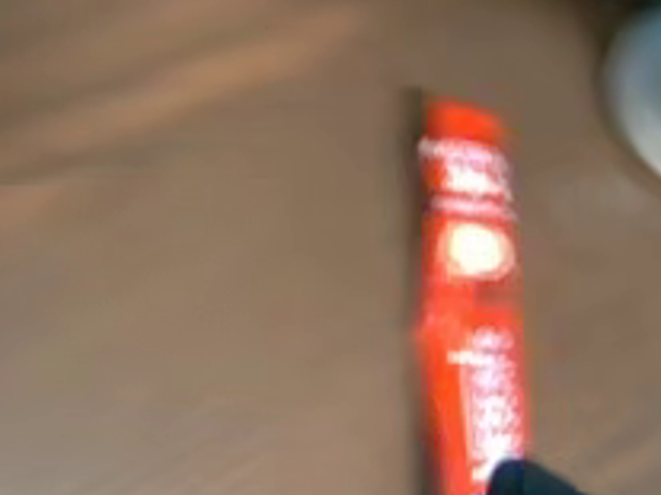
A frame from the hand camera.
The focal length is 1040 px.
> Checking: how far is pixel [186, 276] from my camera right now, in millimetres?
332 millimetres
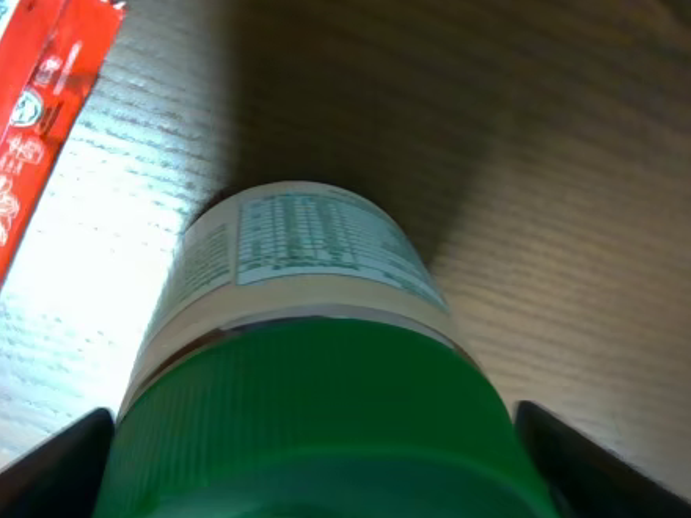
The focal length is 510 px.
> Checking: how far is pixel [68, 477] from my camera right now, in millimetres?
71 millimetres
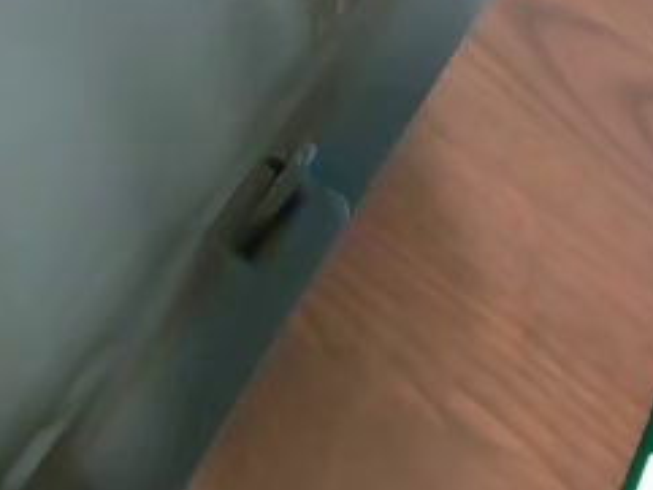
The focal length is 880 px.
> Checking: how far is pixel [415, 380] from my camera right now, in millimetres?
440 millimetres
